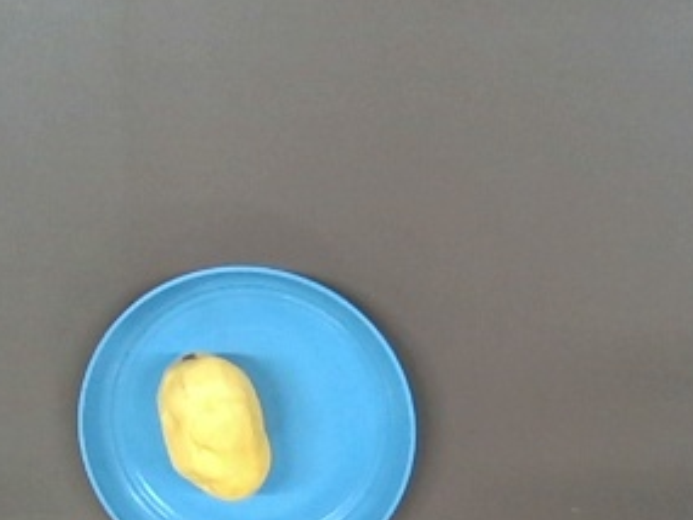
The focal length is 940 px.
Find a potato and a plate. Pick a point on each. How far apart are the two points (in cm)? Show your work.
Potato: at (210, 411), depth ≈ 51.2 cm
Plate: at (329, 380), depth ≈ 55.7 cm
Gap in the image plane ≈ 6.6 cm
Depth gap = 55.7 - 51.2 = 4.5 cm
Distance = √(gap in the image plane² + depth gap²) = √(6.6² + 4.5²) = 8.0 cm
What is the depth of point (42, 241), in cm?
54.9
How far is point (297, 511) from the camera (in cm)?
58.0
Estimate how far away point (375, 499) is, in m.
0.57
